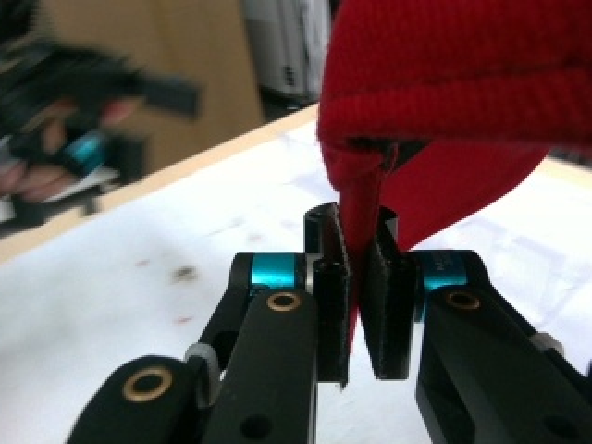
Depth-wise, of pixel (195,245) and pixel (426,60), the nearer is pixel (426,60).
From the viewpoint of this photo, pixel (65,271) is 0.407 m away.
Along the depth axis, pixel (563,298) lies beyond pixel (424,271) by 0.192 m.
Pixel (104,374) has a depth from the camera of 0.295 m.
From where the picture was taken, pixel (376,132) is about 0.069 m away.
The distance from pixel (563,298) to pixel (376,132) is 0.279 m.
